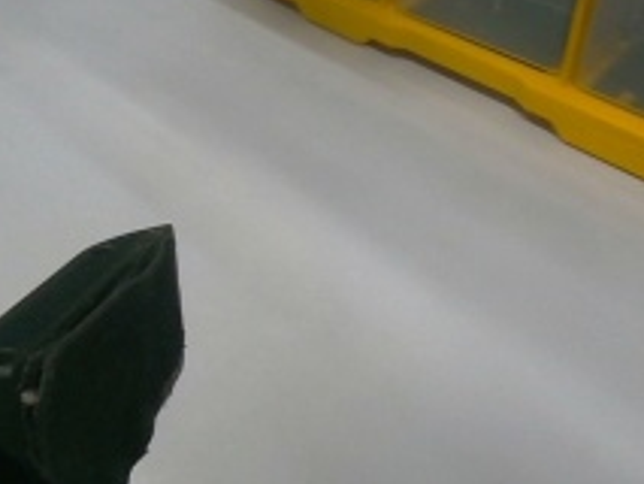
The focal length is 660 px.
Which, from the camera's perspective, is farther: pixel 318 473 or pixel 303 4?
pixel 303 4

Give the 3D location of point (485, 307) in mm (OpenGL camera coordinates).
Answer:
(68, -27, -266)

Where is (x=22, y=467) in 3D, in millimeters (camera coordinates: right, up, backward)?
(-28, -21, -65)

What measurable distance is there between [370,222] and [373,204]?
12mm

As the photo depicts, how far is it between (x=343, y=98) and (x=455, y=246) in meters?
0.125

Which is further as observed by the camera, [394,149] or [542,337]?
[394,149]

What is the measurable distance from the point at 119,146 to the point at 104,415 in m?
0.299

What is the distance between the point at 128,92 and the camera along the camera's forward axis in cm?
38.8

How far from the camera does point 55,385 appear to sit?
66 millimetres

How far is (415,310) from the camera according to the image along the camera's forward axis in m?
0.268

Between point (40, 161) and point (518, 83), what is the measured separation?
25.0 cm

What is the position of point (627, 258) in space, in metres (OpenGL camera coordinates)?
(0.134, -0.007, -0.276)

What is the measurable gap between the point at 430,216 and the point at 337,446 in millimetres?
119

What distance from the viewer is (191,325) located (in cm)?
27.2

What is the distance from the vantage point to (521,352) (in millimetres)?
251

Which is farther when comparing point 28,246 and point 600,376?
point 28,246

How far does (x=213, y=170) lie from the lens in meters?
0.335

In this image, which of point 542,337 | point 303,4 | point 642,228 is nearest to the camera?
point 542,337

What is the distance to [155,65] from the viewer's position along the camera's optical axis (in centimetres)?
40.6

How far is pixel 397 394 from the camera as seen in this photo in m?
0.243

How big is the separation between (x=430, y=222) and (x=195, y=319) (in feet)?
0.368

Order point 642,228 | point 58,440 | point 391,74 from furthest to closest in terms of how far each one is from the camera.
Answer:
point 391,74 → point 642,228 → point 58,440

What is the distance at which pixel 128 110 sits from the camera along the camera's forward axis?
1.232 feet
